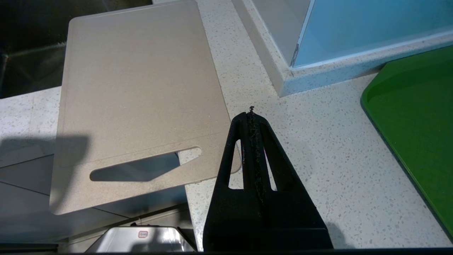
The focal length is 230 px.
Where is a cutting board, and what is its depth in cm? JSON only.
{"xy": [143, 108], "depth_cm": 36.2}
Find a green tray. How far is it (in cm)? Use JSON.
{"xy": [408, 94], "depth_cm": 37.3}
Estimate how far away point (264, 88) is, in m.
0.381
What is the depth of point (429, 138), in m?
0.336
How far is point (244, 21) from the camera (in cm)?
43.5
